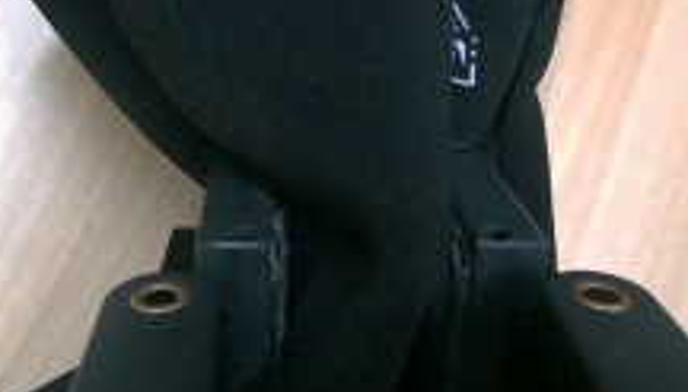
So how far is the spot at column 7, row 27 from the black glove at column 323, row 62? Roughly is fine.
The distance is about 82 millimeters.
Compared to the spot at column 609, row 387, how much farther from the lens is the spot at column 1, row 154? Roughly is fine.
Around 67 millimeters, I think.
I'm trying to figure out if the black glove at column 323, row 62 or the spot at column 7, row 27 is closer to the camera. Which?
The black glove at column 323, row 62 is nearer.
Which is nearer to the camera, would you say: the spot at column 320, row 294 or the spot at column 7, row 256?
The spot at column 320, row 294 is closer.
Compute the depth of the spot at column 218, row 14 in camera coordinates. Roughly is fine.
Maybe 93 millimeters.
